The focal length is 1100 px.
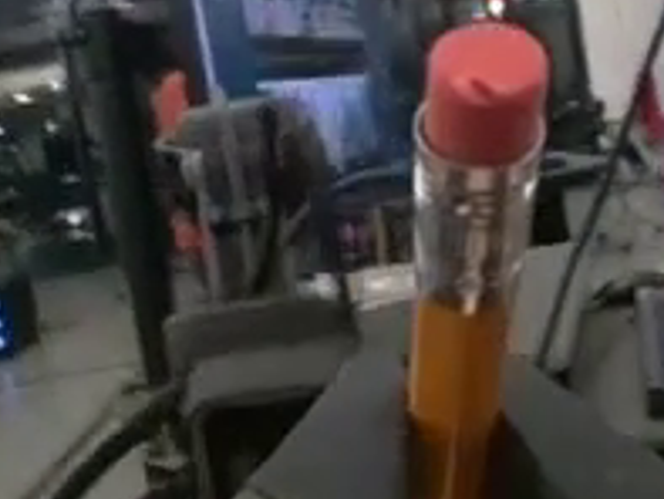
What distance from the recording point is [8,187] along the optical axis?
556.9 centimetres

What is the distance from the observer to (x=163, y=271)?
1115mm

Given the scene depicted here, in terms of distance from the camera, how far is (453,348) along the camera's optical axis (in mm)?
87

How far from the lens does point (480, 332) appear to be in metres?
0.086

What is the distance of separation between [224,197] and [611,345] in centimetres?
79.9

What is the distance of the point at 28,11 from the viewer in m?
5.633

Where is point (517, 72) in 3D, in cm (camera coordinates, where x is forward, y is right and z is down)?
(7.5, 1.3, -1.2)

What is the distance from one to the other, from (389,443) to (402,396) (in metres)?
0.010

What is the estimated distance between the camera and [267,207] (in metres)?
0.527

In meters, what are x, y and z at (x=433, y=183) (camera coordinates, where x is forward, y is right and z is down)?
(0.079, 0.007, -0.005)

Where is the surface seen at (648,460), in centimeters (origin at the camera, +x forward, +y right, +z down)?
(8.1, 2.3, 1.6)

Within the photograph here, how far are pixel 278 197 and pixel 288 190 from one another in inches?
0.53

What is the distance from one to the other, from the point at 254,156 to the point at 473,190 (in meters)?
0.472

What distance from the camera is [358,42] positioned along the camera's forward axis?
56.26 inches

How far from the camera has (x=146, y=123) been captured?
3.702 feet

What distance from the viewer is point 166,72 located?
1.158 metres
